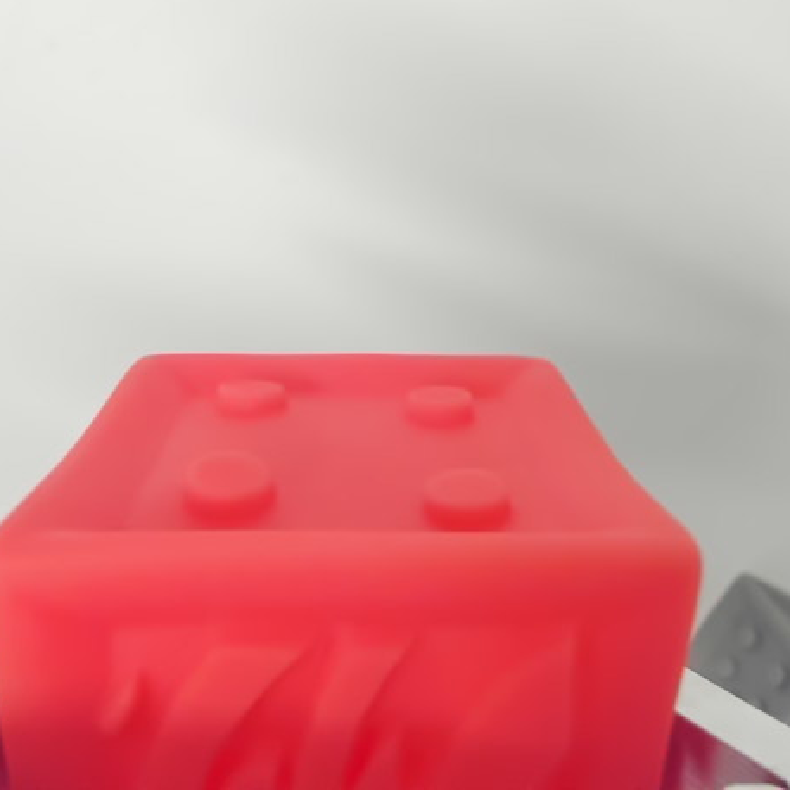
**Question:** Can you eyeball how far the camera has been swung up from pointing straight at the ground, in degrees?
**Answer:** 18

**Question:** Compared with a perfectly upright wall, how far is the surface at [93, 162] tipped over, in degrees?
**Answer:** 90

